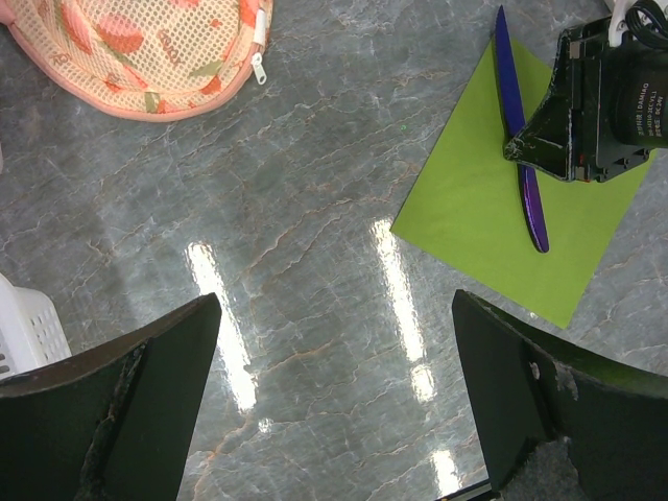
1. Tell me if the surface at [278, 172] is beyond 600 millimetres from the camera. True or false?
false
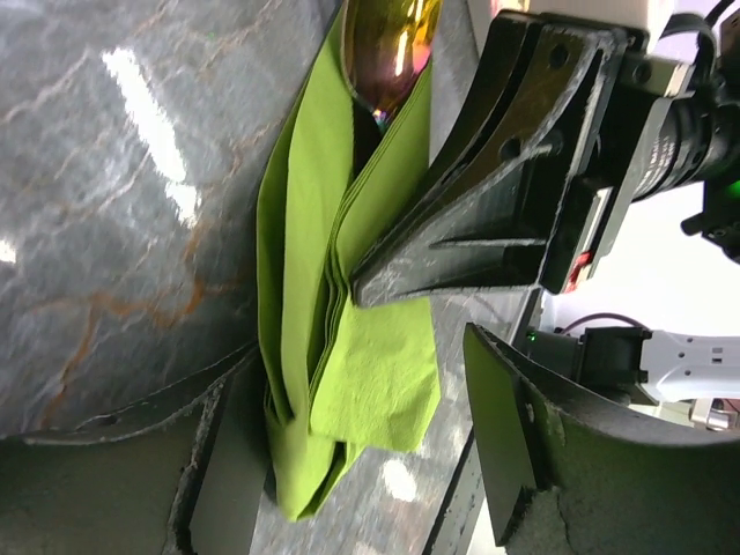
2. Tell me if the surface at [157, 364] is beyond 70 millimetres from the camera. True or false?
true
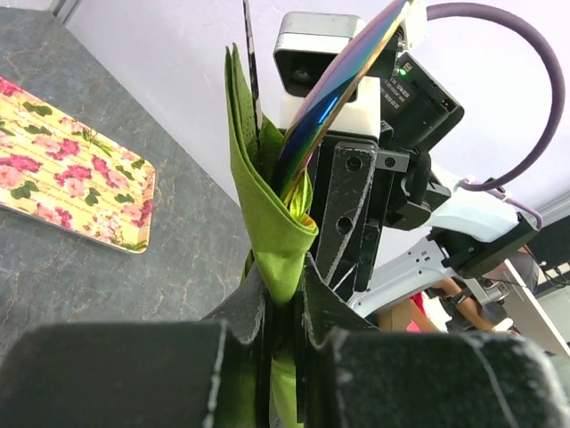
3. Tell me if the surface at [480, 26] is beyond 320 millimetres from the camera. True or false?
true
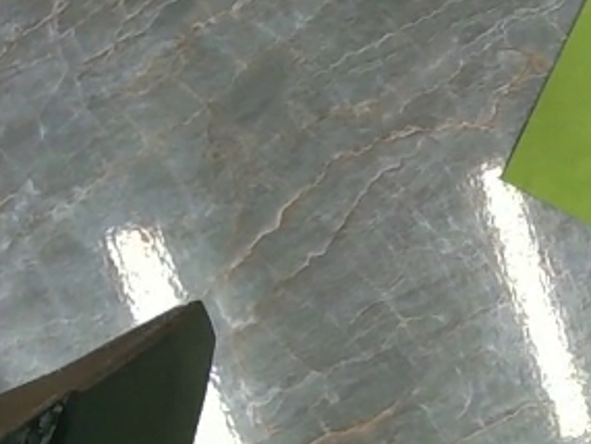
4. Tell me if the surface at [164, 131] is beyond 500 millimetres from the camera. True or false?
false
